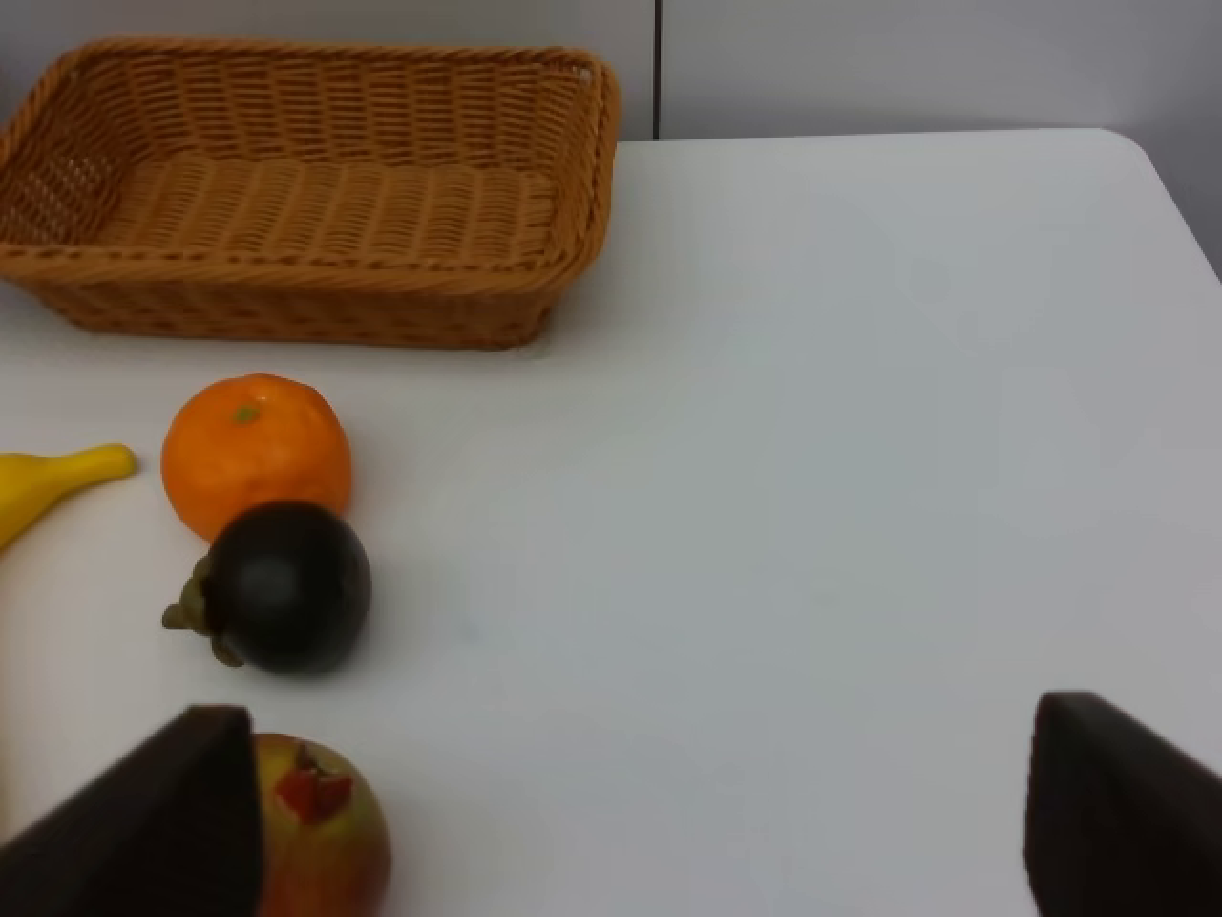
Reading the photo row by row from the bottom, which of the mangosteen or the pomegranate would you reach first? the pomegranate
If the camera panned left, would the mangosteen's distance from the centre of the view grow? no
Which vertical rule-of-thirds line is the light orange-brown basket seen at (x=289, y=308) nearer to: left or right? left
